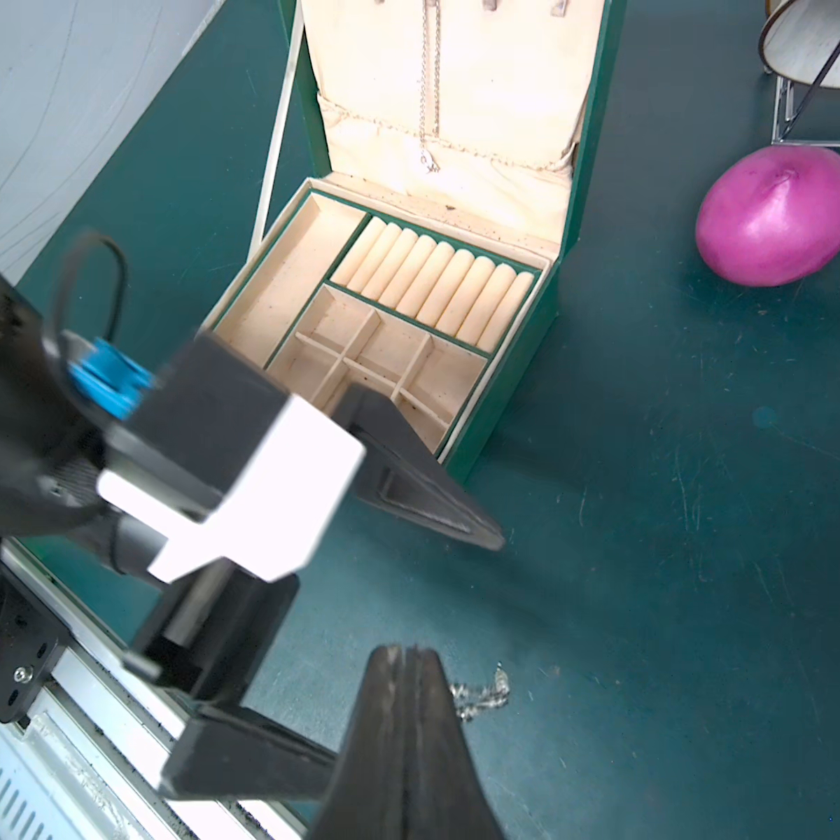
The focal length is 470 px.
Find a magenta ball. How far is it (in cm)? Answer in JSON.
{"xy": [778, 217], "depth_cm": 28.3}
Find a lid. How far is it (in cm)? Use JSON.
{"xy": [465, 85], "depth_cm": 30.1}
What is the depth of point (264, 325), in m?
0.38
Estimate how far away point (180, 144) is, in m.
0.59
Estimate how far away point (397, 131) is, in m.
0.35
